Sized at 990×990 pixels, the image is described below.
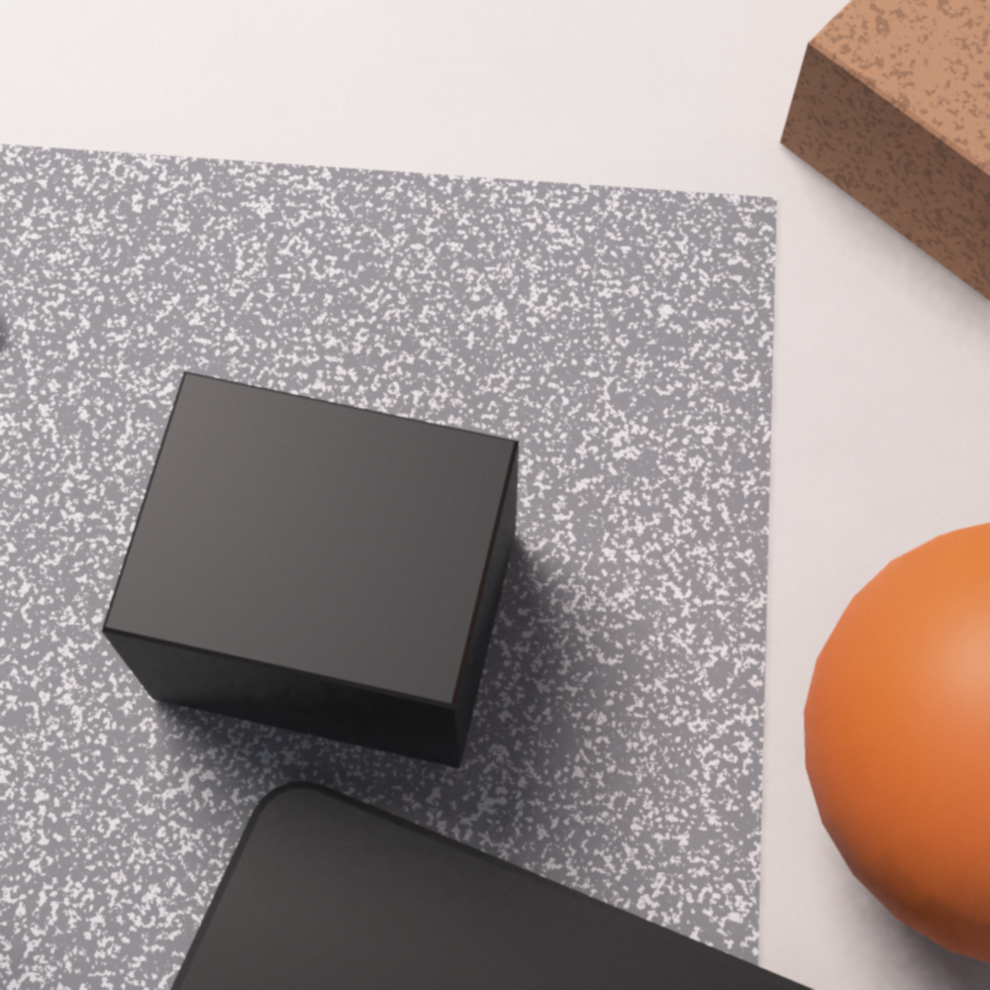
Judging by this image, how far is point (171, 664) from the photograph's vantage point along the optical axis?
32.8cm

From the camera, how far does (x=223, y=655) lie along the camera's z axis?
313mm

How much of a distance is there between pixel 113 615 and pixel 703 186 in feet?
0.583

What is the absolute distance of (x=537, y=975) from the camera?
336 mm

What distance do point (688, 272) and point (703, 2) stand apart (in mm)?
75

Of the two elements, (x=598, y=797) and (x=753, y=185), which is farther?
(x=753, y=185)

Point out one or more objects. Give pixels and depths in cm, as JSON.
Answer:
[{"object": "box", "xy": [318, 567], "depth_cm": 31.9}]

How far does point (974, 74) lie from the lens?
0.370 m

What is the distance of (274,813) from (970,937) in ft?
0.444

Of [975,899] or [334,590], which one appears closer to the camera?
[975,899]

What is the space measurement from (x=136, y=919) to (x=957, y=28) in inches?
10.03

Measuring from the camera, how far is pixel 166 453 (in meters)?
0.327

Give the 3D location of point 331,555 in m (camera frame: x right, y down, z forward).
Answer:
(-0.030, 0.011, 0.319)

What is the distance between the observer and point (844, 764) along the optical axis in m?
0.306

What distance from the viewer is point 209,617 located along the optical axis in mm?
315

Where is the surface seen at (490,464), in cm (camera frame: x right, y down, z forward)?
(-0.1, -0.6, 32.6)

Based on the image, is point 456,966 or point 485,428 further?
point 485,428

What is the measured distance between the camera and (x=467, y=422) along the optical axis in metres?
0.386
